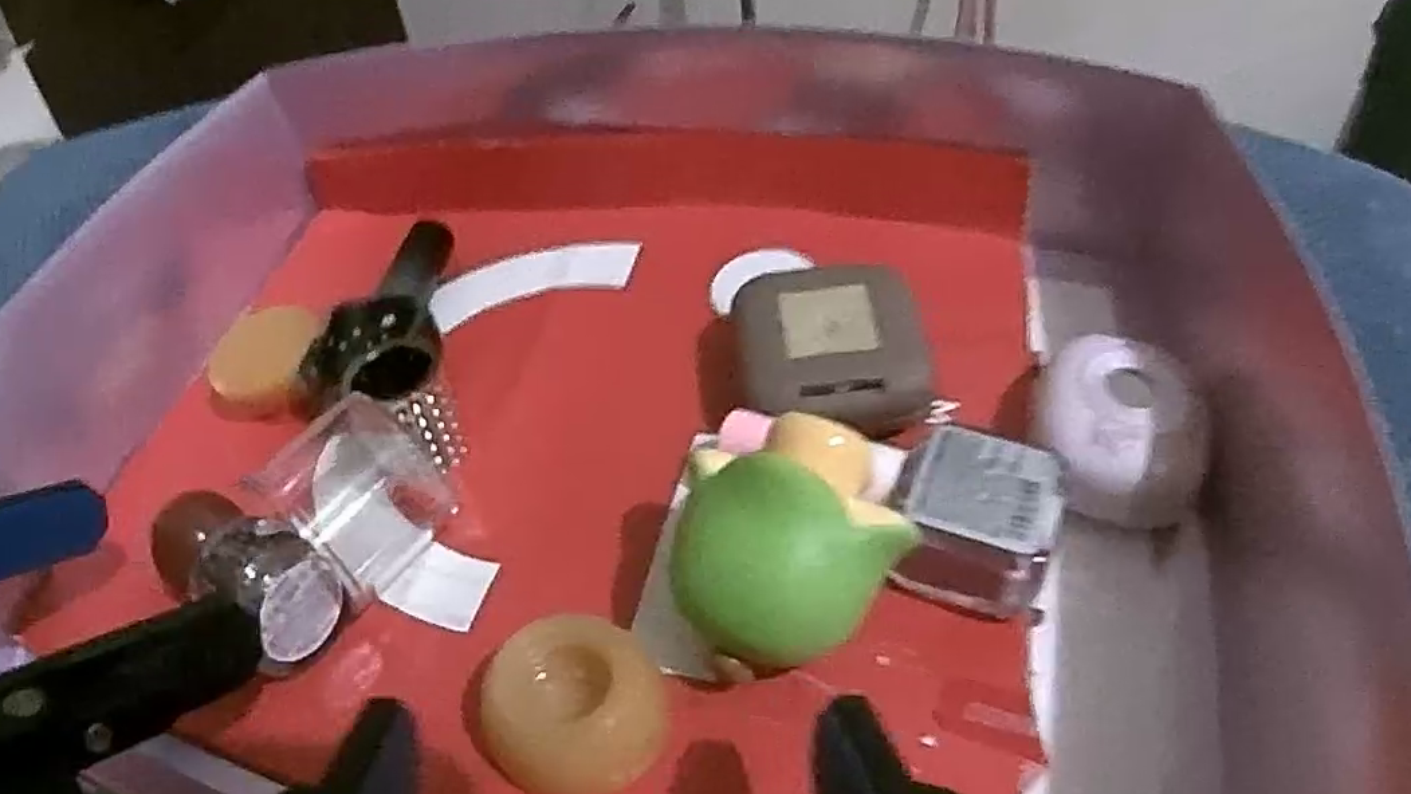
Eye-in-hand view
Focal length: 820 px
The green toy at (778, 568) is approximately 38mm in width.
